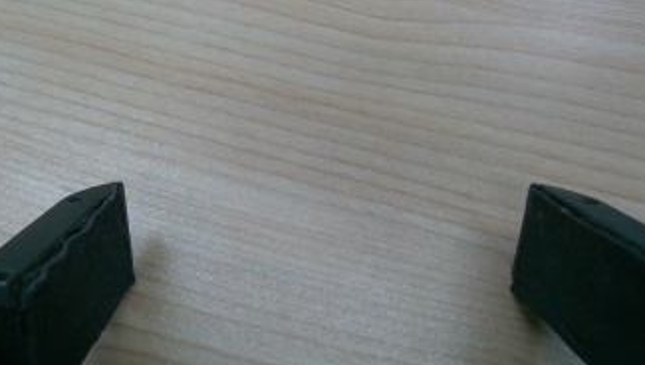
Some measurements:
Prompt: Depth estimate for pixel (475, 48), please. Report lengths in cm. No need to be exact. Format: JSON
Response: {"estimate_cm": 13}

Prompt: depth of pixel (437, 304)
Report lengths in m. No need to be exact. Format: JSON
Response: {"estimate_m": 0.10}

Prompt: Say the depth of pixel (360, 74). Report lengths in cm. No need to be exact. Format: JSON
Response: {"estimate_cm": 13}

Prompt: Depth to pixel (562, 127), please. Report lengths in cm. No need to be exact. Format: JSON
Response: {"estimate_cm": 12}

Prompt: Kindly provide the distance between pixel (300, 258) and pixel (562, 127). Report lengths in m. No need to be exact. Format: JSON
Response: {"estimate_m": 0.08}

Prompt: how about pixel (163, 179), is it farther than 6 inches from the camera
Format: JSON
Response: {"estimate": false}

